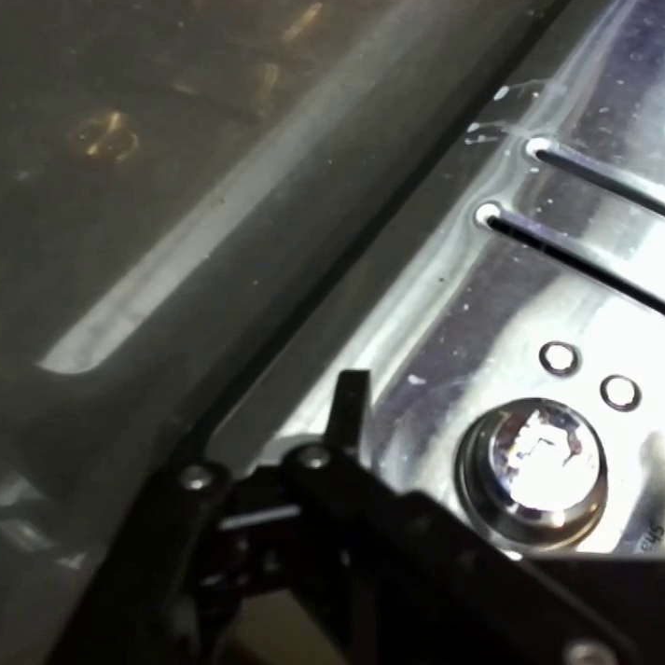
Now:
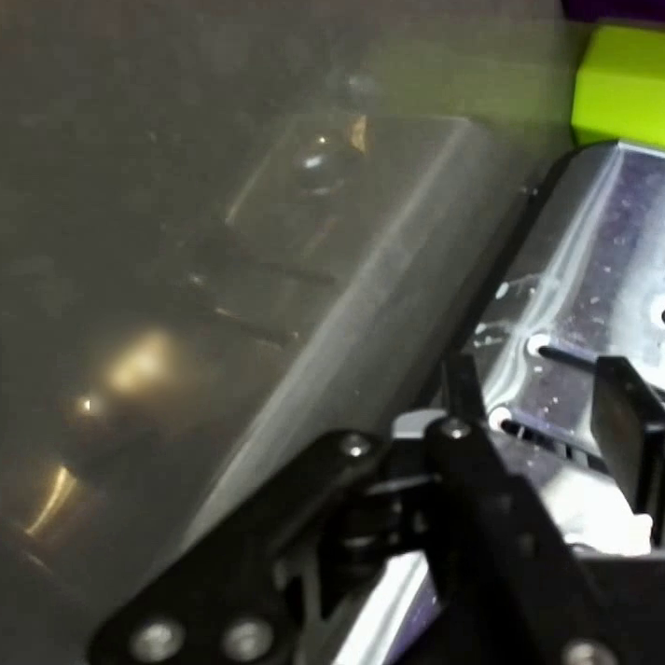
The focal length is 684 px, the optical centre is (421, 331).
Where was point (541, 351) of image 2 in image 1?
[539, 154]
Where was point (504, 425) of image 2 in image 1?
[491, 223]
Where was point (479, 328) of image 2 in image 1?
[473, 127]
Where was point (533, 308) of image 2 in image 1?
[535, 111]
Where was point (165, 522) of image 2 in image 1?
[93, 217]
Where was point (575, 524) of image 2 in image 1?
[560, 324]
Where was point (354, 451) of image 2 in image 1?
on the gripper
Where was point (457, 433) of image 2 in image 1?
on the gripper
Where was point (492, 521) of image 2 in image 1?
on the gripper
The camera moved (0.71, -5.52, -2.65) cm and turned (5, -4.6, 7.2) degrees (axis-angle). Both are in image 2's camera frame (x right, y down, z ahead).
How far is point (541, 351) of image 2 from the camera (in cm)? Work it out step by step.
Match in image 1: (539, 154)
Lens distortion: small
Without the rotation = (539, 154) rotated by (-5, 4.6, -7.2) degrees = (574, 197)
Disparity in y = 197 - 351 = -154 px
Pixels from centre = 197 - 331 = -134 px
Depth = (focal length × move down - pixels from centre × move ahead) / disparity = (684 × (-5.52) - (-134) × (-2.65)) / (-154) = (-3775.68 - 355.1) / (-154) = -4130.78 / (-154) = 26.8 cm
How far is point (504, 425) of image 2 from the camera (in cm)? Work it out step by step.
Match in image 1: (491, 223)
Lens distortion: small
Without the rotation = (491, 223) rotated by (-5, 4.6, -7.2) degrees = (535, 271)
Disparity in y = 271 - 425 = -154 px
Pixels from centre = 271 - 331 = -60 px
Depth = (focal length × move down - pixels from centre × move ahead) / disparity = (684 × (-5.52) - (-60) × (-2.65)) / (-154) = (-3775.68 - 159) / (-154) = -3934.68 / (-154) = 25.5 cm
